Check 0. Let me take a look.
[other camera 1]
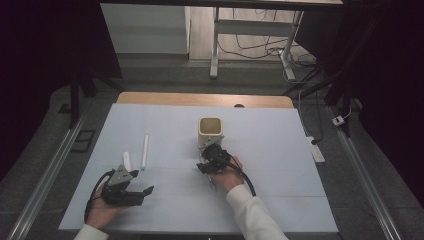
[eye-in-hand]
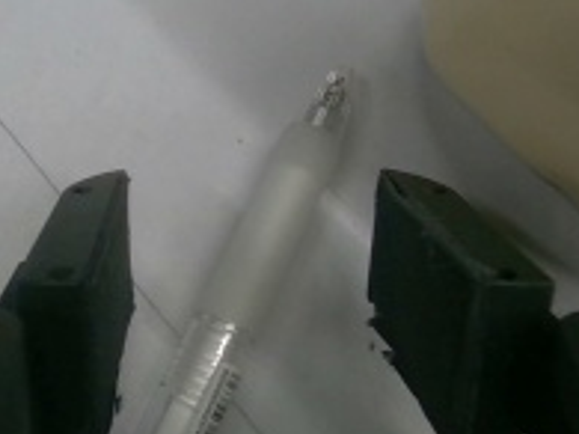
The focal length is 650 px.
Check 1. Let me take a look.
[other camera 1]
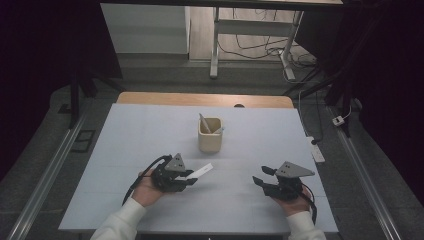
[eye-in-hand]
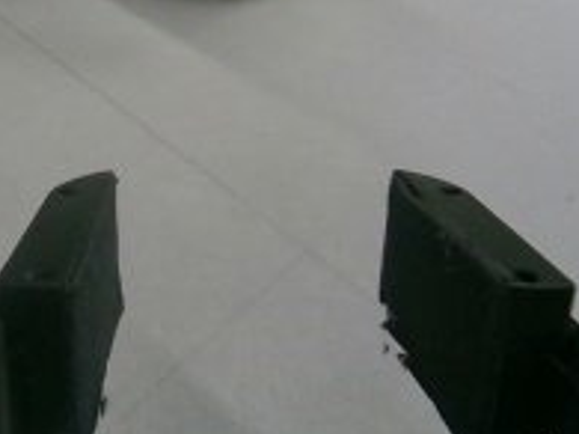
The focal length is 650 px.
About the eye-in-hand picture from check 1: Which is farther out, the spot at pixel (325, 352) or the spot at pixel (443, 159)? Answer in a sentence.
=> Of the spot at pixel (325, 352) and the spot at pixel (443, 159), the one sitting further away is the spot at pixel (443, 159).
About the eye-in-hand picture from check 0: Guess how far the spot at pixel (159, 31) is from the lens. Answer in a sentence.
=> The distance between the lens and the spot at pixel (159, 31) is 5.2 inches.
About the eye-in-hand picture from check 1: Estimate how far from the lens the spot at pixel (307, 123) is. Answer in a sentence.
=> The distance from the camera to the spot at pixel (307, 123) is 8.7 inches.
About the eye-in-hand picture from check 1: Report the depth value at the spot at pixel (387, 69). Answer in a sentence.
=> Measured from the camera, the spot at pixel (387, 69) is 9.6 inches away.
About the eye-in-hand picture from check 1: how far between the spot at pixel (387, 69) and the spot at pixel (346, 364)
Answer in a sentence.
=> Measured in 3D, the distance from the spot at pixel (387, 69) to the spot at pixel (346, 364) is 4.7 inches.
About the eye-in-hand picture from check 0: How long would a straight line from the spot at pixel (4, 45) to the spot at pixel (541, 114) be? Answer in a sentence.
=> The distance from the spot at pixel (4, 45) to the spot at pixel (541, 114) is 4.0 inches.
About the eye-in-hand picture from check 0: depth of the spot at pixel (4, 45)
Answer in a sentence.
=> In camera coordinates, the spot at pixel (4, 45) has a depth of 5.0 inches.
